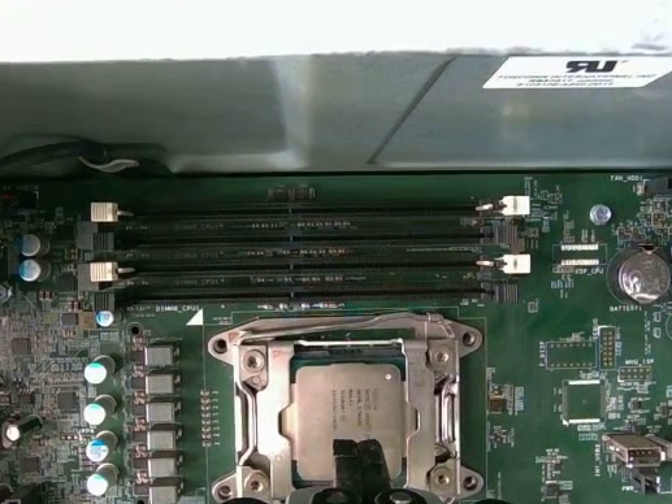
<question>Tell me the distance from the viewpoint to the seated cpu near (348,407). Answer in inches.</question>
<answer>roughly 7.4 inches</answer>
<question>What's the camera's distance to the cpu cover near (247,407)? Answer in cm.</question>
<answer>roughly 19.0 centimeters</answer>
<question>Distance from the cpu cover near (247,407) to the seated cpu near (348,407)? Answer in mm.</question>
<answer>roughly 38 millimeters</answer>
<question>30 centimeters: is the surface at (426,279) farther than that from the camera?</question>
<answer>no</answer>
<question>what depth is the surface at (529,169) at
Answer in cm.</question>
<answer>roughly 19.8 centimeters</answer>
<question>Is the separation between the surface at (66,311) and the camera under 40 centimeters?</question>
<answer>yes</answer>
